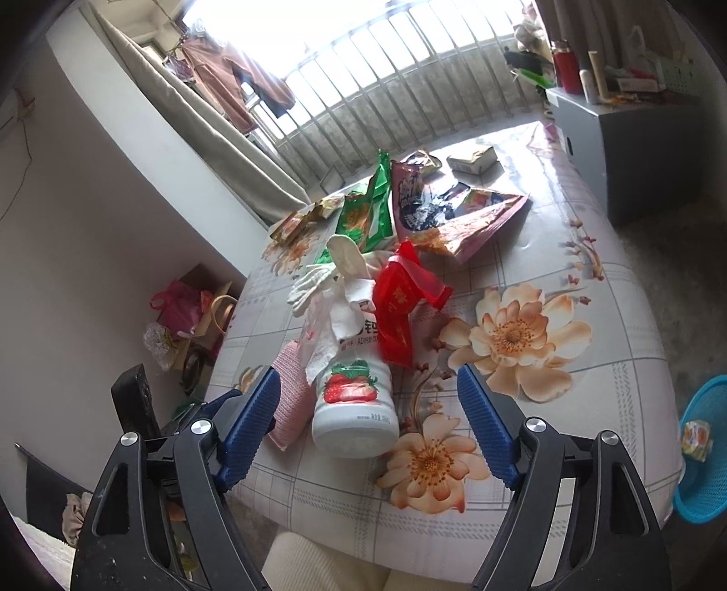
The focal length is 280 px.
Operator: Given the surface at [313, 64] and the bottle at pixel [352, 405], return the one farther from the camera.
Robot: surface at [313, 64]
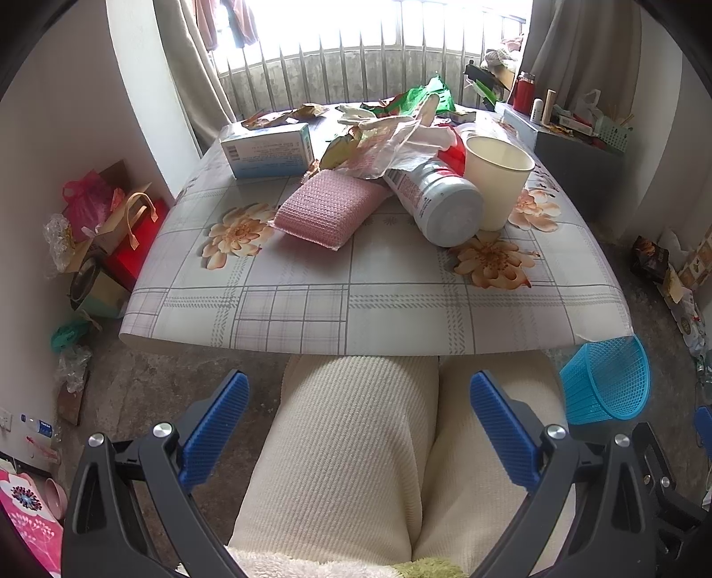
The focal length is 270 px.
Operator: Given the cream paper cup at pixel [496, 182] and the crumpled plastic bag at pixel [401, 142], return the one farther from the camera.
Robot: crumpled plastic bag
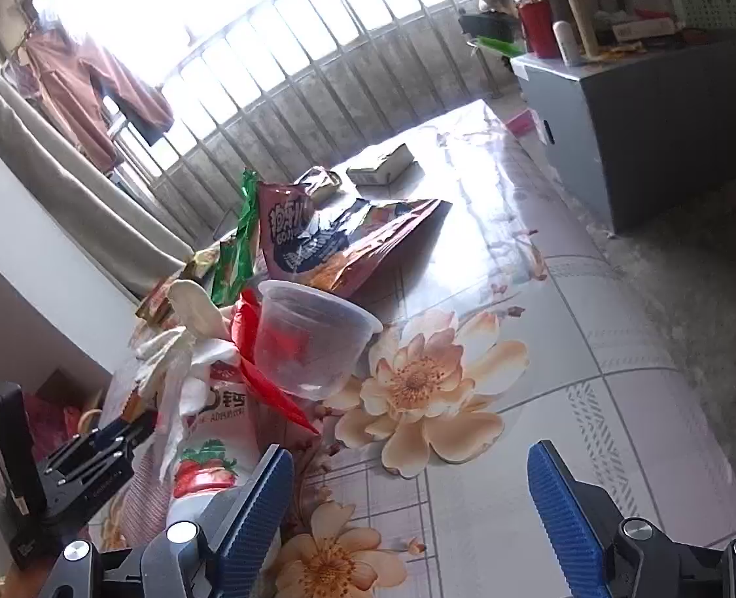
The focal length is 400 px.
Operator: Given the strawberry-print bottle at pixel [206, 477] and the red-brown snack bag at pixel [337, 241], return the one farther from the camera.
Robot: red-brown snack bag
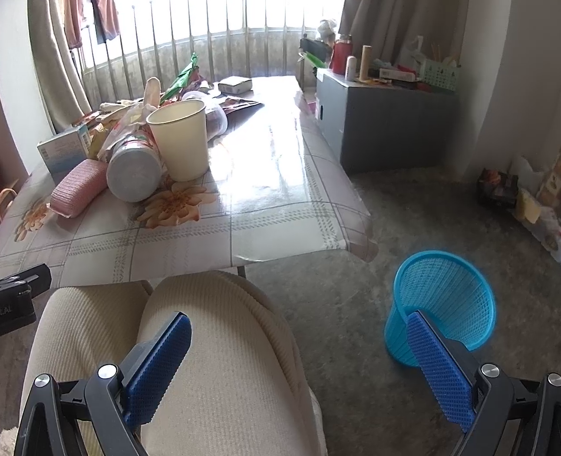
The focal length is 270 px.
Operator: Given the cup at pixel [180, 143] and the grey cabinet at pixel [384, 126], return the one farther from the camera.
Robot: grey cabinet
